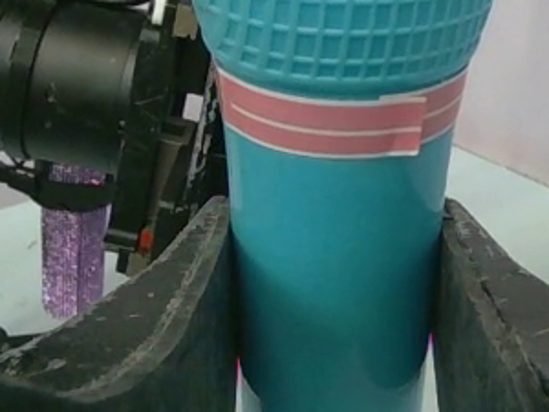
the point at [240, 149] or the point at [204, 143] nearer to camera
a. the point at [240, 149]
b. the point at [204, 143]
a
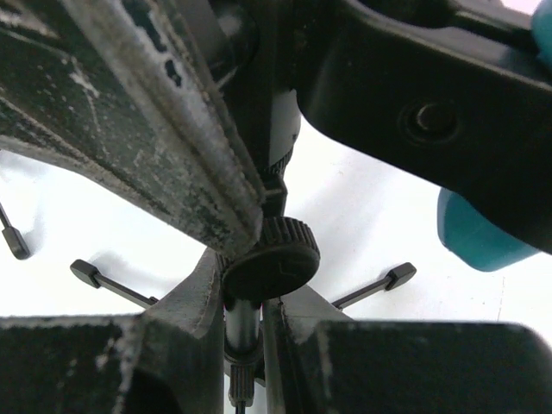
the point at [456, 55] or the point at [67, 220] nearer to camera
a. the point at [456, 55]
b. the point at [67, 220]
a
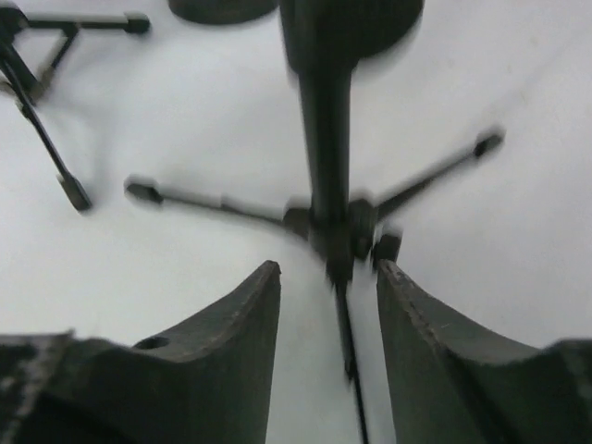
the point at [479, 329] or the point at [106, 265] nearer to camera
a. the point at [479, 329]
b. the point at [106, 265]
a
